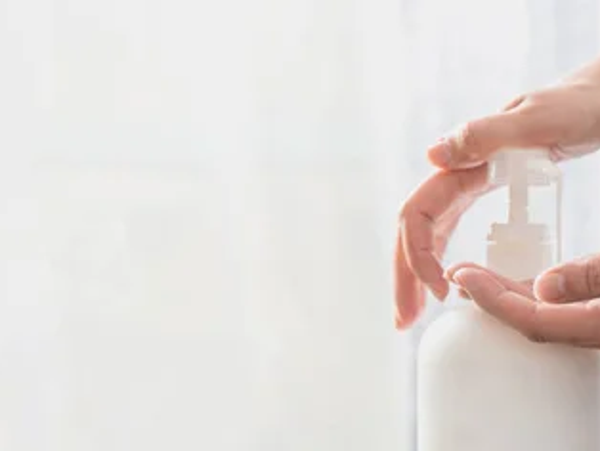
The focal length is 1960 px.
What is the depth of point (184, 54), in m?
1.061
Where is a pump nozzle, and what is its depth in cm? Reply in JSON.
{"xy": [520, 232], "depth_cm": 89.9}
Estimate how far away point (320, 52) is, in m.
1.076
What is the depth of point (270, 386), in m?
1.082
